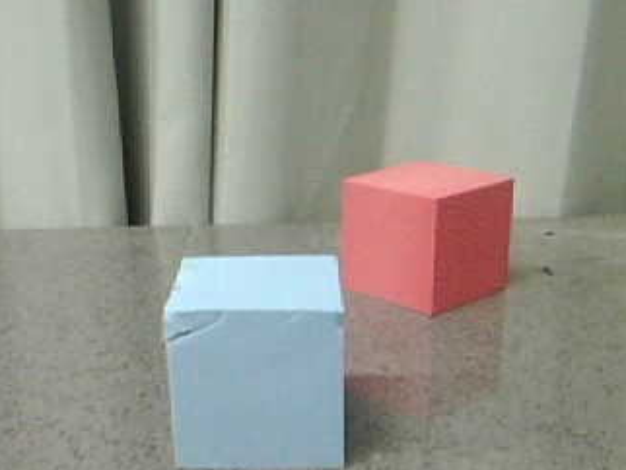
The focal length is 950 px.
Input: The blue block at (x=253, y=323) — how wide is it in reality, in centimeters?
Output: Roughly 5.9 centimeters.
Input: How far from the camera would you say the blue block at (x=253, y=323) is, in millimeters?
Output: I'd estimate 320 millimeters.
